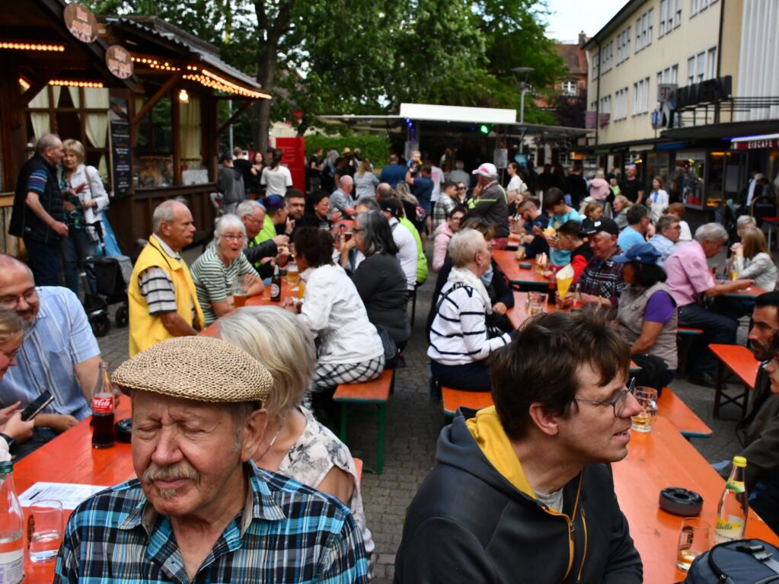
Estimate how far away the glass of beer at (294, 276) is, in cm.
703.1
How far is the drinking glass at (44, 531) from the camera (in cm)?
250.2
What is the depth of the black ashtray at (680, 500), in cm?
304.3
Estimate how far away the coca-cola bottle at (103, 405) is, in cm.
338.7
